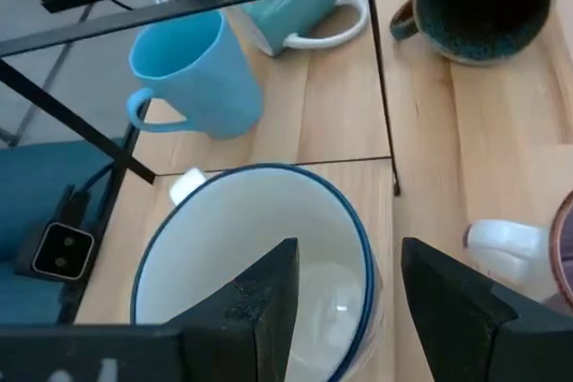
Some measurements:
### Would the hand remain short of the white mug at <233, 232> following a 7 centimetres forward move along its axis? Reply YES or NO.
NO

### What's the lateral misalignment of the white mug at <233, 232> relative to the jaws, in centimetres? Leave out the unit. Count left as positive.
4.8

